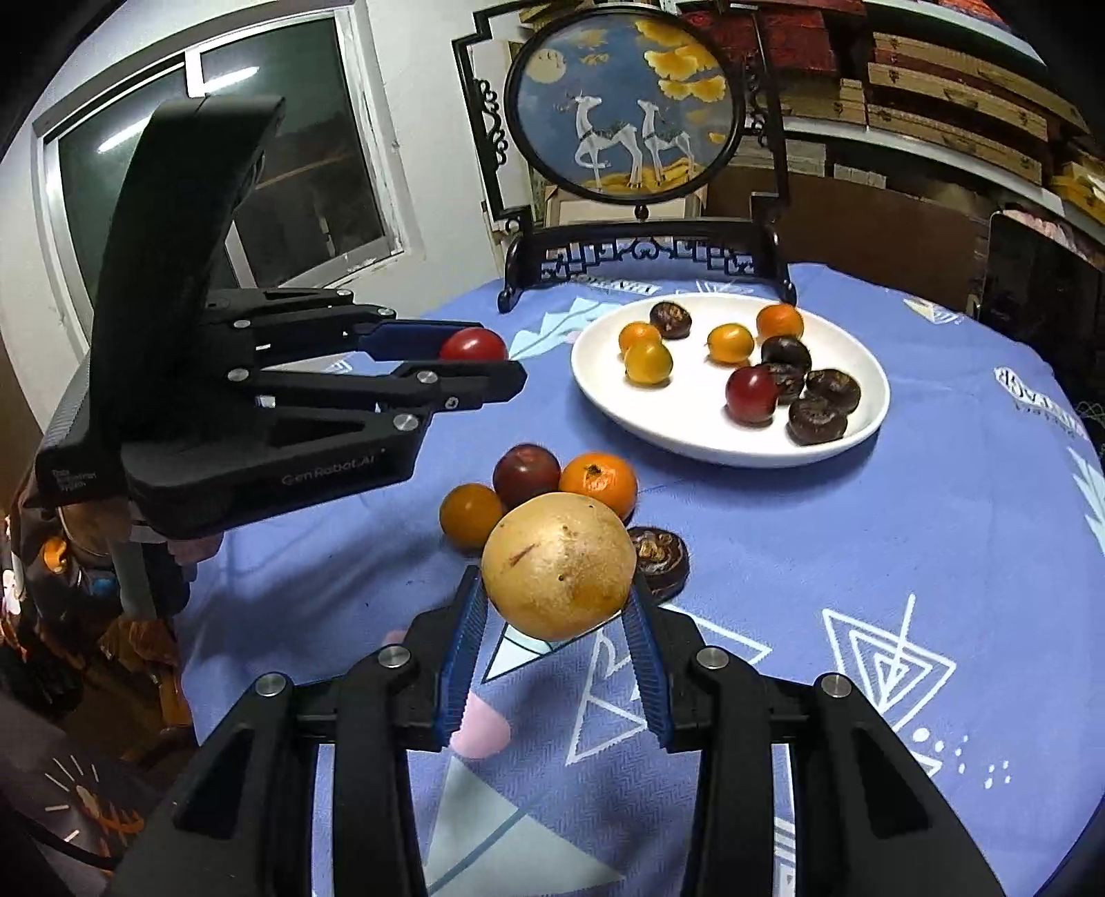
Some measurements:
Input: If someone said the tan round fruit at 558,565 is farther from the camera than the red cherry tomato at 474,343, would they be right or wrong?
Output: wrong
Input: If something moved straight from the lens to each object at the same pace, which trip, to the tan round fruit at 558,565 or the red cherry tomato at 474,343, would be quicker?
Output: the tan round fruit
